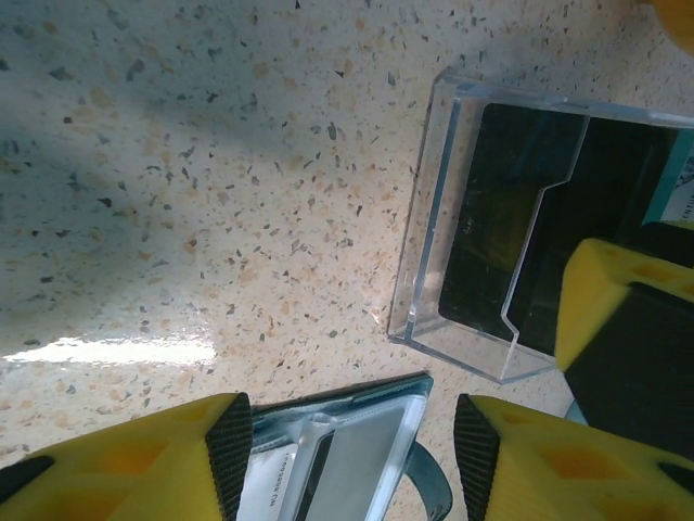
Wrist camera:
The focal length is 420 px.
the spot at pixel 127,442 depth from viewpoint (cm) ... 6.9
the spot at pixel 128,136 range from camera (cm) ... 9.3
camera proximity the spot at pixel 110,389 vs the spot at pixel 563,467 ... spot at pixel 563,467
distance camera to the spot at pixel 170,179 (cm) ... 10.2
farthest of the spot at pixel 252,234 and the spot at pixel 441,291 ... spot at pixel 441,291
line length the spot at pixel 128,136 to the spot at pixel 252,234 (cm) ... 4.1
